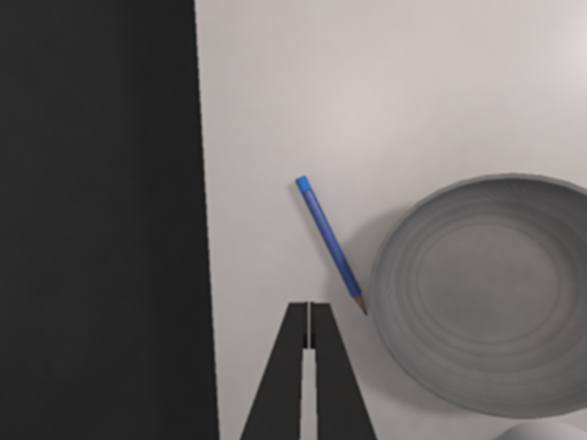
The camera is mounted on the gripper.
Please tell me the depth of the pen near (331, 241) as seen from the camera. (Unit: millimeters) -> 235 mm
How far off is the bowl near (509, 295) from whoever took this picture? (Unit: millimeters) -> 207 mm
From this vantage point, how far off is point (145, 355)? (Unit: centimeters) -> 56.9 cm
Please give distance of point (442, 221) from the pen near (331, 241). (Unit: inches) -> 3.4 in
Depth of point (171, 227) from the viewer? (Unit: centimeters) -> 62.0 cm
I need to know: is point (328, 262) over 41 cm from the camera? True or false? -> false
